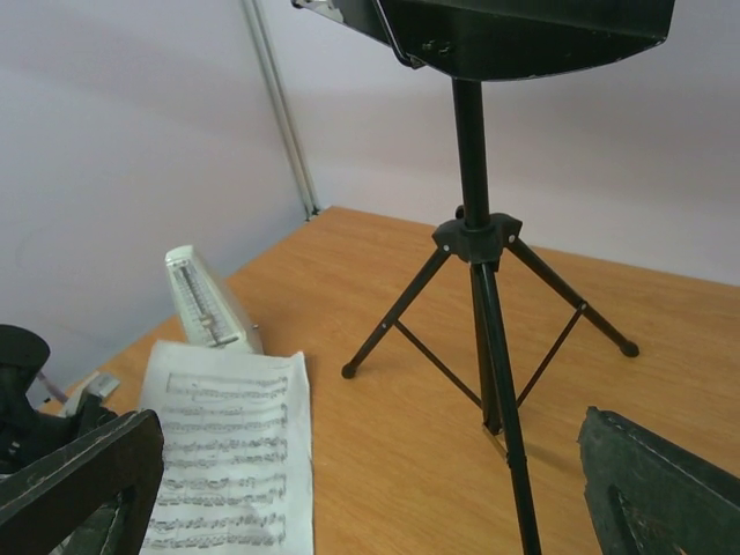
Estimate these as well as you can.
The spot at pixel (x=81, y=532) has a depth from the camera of 7.8 cm.
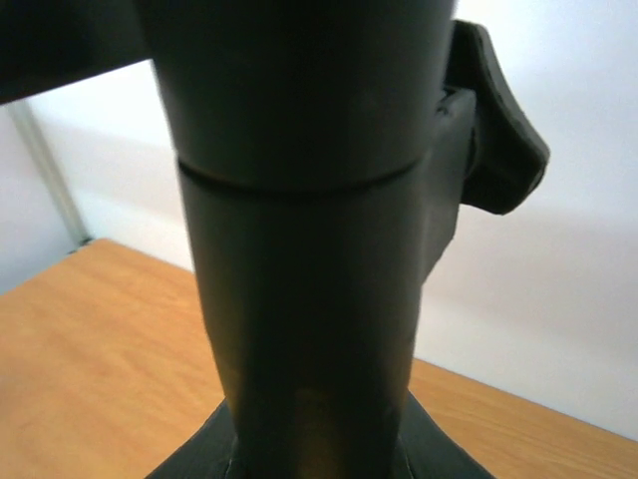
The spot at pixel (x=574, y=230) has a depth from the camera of 35.1 cm.
